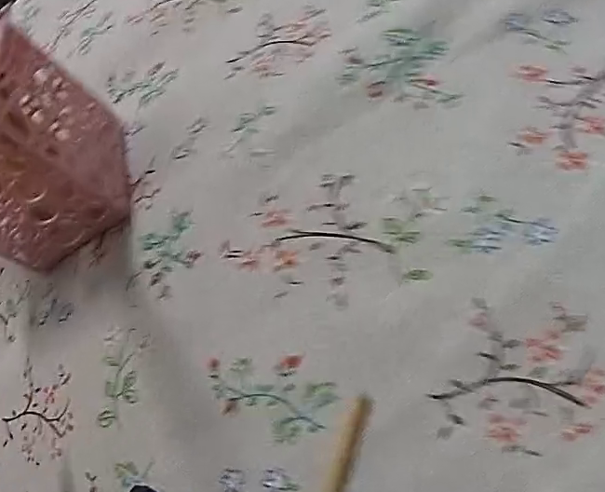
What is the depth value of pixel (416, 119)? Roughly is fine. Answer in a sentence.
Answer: Along the camera's viewing axis, pixel (416, 119) is 0.22 metres out.
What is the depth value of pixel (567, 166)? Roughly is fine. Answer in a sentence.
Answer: Along the camera's viewing axis, pixel (567, 166) is 0.19 metres out.
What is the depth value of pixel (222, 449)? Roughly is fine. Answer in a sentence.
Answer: Along the camera's viewing axis, pixel (222, 449) is 0.20 metres out.
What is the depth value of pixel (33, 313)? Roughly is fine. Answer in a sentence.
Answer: Along the camera's viewing axis, pixel (33, 313) is 0.28 metres out.
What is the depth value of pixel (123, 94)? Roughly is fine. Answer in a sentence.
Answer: Along the camera's viewing axis, pixel (123, 94) is 0.32 metres out.
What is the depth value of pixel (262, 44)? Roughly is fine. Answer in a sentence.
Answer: Along the camera's viewing axis, pixel (262, 44) is 0.29 metres out.
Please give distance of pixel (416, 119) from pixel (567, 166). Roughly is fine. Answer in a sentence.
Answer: Pixel (416, 119) and pixel (567, 166) are 0.06 metres apart.
